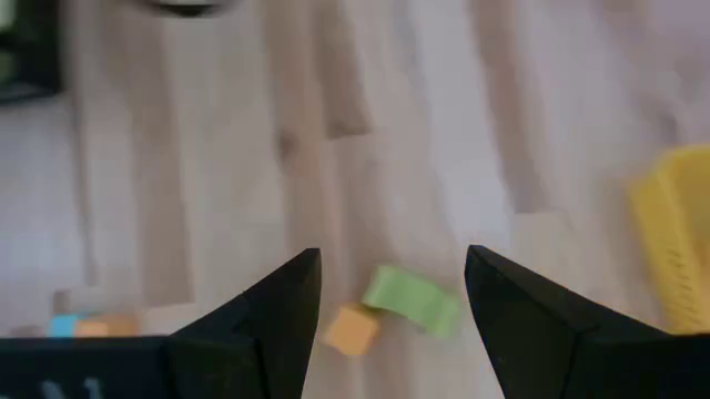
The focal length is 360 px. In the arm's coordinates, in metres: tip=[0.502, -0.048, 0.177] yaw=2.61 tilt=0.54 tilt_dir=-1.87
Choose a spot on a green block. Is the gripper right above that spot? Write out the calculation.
Green block: at (403, 294)
Going straight down, the gripper lands at: (405, 262)
Gap right in the image ≈ -0.002 m
Gap up in the image ≈ -0.024 m
Image right, in the arm's axes = (cos(yaw), sin(yaw)) = (cos(2.61), sin(2.61)) = (-0.862, 0.507)
Image up, in the arm's axes = (-sin(yaw), cos(yaw)) = (-0.507, -0.862)
Move = gap right × image right + gap up × image up = -0.002 × (-0.862, 0.507) + (-0.024) × (-0.507, -0.862) = (0.014, 0.020) m
New position = tip + move = (0.502, -0.048) + (0.014, 0.020) = (0.516, -0.028) m
Distance to move = √(0.014² + 0.020²) = 0.024 m
Lined up (within 0.02 m)? 0.024 ≥ 0.02, so no
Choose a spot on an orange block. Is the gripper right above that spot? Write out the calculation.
Orange block: at (353, 328)
Going straight down, the gripper lands at: (405, 262)
Gap right in the image ≈ -0.036 m
Gap up in the image ≈ -0.047 m
Image right, in the arm's axes = (cos(yaw), sin(yaw)) = (cos(2.61), sin(2.61)) = (-0.862, 0.507)
Image up, in the arm's axes = (-sin(yaw), cos(yaw)) = (-0.507, -0.862)
Move = gap right × image right + gap up × image up = -0.036 × (-0.862, 0.507) + (-0.047) × (-0.507, -0.862) = (0.055, 0.022) m
New position = tip + move = (0.502, -0.048) + (0.055, 0.022) = (0.557, -0.026) m
Distance to move = √(0.055² + 0.022²) = 0.059 m
Lined up (within 0.02 m)? 0.059 ≥ 0.02, so no
